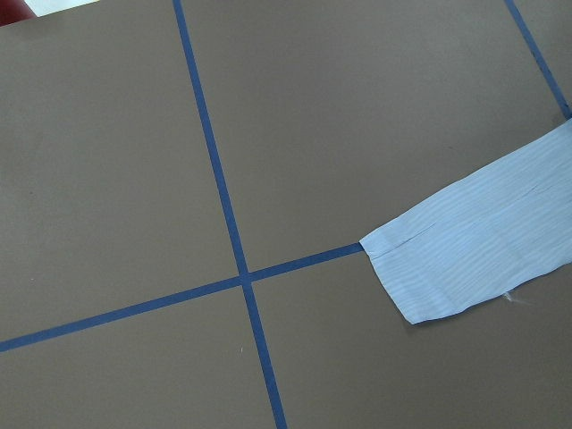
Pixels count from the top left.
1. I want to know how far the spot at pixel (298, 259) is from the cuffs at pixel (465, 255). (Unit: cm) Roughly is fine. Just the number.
17
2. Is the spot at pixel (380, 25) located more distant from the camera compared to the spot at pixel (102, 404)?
yes
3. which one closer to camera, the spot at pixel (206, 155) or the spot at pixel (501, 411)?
spot at pixel (501, 411)
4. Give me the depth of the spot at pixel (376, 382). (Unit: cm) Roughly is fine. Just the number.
40
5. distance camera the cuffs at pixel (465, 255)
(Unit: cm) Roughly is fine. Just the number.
43
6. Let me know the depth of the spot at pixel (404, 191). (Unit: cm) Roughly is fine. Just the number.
46
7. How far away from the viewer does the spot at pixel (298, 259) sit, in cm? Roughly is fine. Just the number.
44
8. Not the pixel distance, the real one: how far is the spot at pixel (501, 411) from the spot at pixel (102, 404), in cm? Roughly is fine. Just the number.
39
